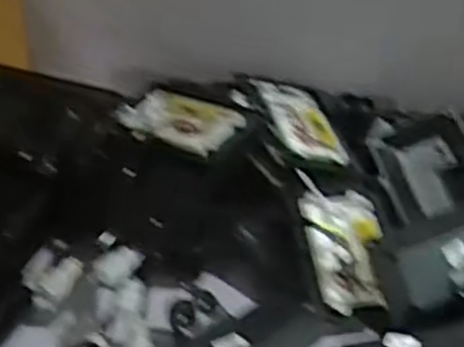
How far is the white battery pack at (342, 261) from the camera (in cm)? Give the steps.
Edge pixels: (313, 192), (344, 316)
True size ≈ 11.0 cm
Apparent size = √((344 - 313)² + (316 - 192)²) = 128 px
Focal length ≈ 780 px
Depth = focal length × true size / apparent size = 780 × 11.0 / 128 = 67.0 cm
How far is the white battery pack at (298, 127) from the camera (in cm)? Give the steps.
Edge pixels: (248, 79), (348, 164)
True size ≈ 13.2 cm
Apparent size = √((348 - 248)² + (164 - 79)²) = 131 px
Depth = focal length × true size / apparent size = 780 × 13.2 / 131 = 78.6 cm
